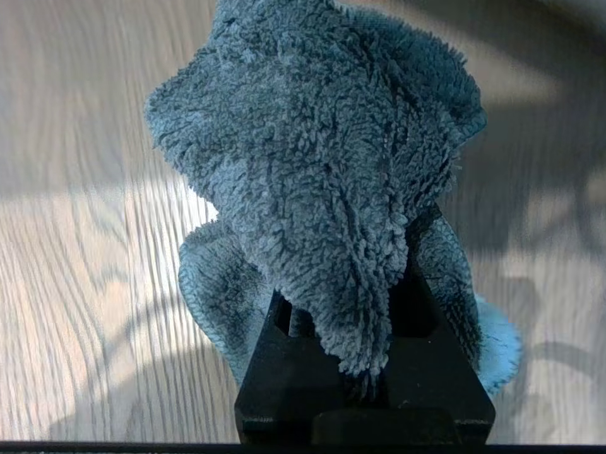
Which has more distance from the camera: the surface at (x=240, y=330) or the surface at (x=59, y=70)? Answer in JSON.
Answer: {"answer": "surface at (x=59, y=70)"}
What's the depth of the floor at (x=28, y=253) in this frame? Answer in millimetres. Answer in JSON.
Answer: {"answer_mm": 241}
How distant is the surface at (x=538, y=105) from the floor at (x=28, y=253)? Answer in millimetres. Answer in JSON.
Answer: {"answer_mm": 304}
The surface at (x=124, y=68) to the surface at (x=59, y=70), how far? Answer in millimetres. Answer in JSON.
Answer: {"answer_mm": 40}
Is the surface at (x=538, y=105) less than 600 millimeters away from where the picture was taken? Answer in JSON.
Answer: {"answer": true}
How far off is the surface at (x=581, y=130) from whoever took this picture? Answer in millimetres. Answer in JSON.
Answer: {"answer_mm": 225}
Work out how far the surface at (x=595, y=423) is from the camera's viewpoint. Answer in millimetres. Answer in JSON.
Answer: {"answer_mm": 212}
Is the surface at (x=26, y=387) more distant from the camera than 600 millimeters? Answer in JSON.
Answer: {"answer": false}
